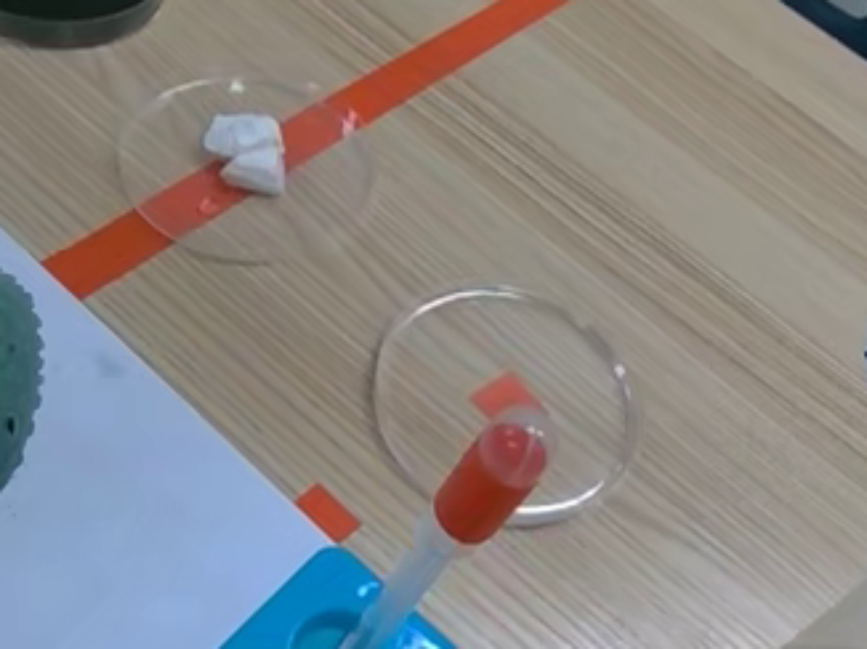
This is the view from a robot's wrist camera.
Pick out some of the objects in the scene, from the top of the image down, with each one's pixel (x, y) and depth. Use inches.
white chunk: [227, 136], 14.7 in
white chunk: [259, 171], 14.6 in
clear petri dish: [166, 176], 14.5 in
clear petri dish: [453, 360], 14.1 in

